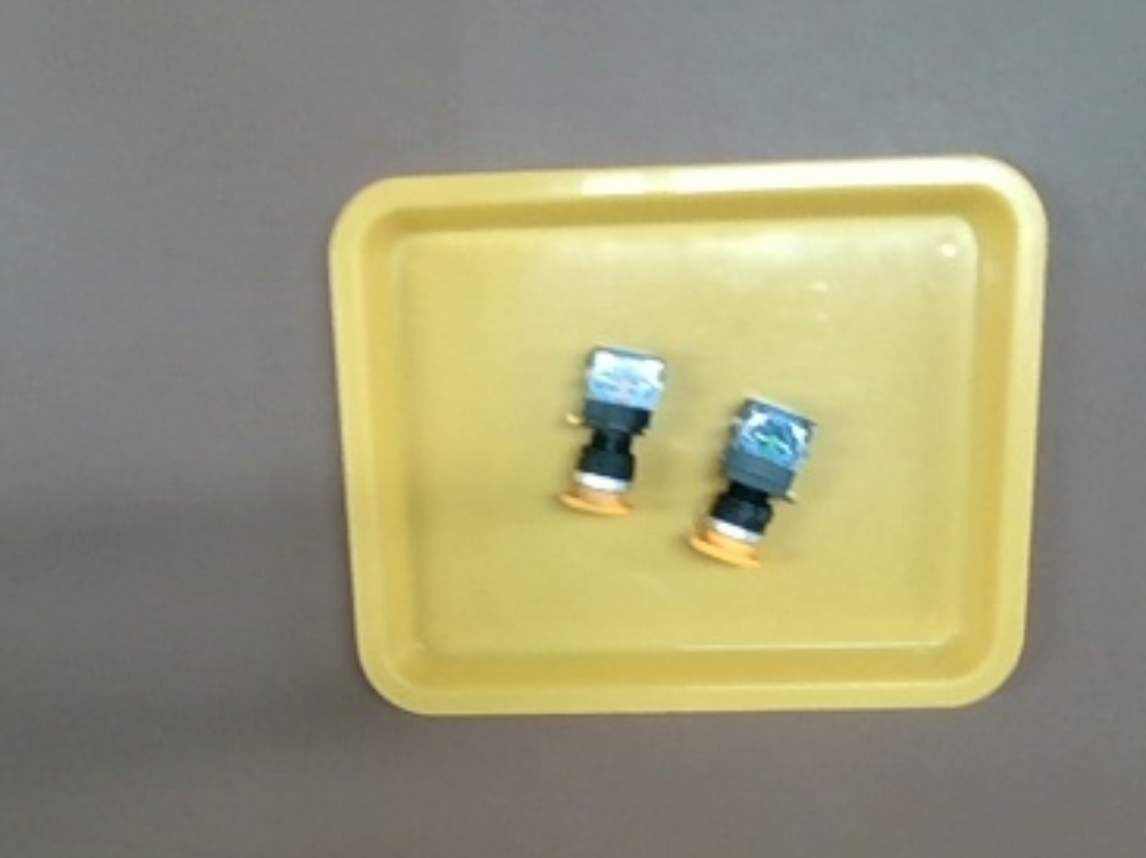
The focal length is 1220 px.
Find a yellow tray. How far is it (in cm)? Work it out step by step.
Location: (865, 295)
Edges: (344, 450), (1036, 429)
Size in the image = √((1036 - 344)² + (450 - 429)²) = 692 px
Real size ≈ 33.6 cm
Depth = focal length · real size / size in the image = 1220 · 33.6 / 692 = 59.2 cm
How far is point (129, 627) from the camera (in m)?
0.65
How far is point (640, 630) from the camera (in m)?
0.64
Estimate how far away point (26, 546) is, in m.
0.65
